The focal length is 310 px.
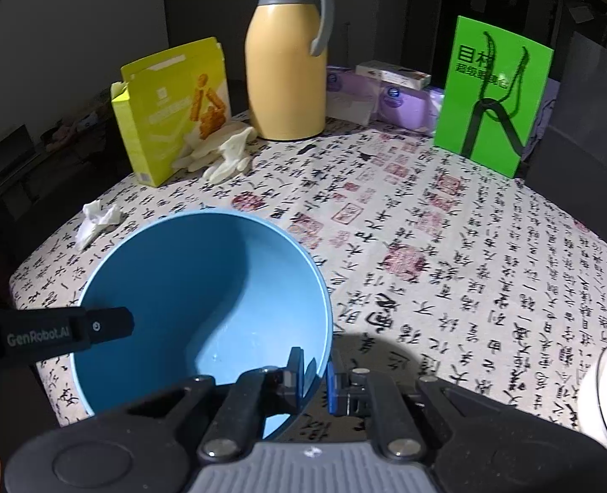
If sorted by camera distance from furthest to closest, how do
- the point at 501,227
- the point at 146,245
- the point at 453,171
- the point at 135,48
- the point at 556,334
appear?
the point at 135,48, the point at 453,171, the point at 501,227, the point at 556,334, the point at 146,245

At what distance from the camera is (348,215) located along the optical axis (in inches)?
15.59

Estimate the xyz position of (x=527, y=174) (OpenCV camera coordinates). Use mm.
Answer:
(447, -161, 505)

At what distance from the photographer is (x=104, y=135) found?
1.560 meters

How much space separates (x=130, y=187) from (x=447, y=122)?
57.8 cm

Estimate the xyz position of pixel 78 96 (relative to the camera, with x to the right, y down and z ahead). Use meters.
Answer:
(-1.677, -1.187, 1.704)

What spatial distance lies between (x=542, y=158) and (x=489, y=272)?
30.8 cm

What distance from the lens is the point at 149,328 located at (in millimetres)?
185

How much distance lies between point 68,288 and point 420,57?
13.293ft

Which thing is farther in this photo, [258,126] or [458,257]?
[258,126]

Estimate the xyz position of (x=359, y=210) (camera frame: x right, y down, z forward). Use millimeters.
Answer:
(73, -48, 405)

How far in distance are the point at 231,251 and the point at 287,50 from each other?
39.8 centimetres

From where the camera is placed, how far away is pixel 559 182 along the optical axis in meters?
0.426

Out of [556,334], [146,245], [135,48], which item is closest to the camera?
[146,245]

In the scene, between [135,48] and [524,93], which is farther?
[135,48]

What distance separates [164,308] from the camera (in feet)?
0.637

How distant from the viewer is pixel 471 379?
0.775 ft

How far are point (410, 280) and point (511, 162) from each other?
37.7cm

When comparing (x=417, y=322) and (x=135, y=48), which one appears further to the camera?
(x=135, y=48)

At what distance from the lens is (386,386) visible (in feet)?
0.271

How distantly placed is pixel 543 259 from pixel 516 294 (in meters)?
0.105

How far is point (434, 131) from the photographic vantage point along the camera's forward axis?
0.575 meters

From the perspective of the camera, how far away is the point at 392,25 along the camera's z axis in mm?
2430
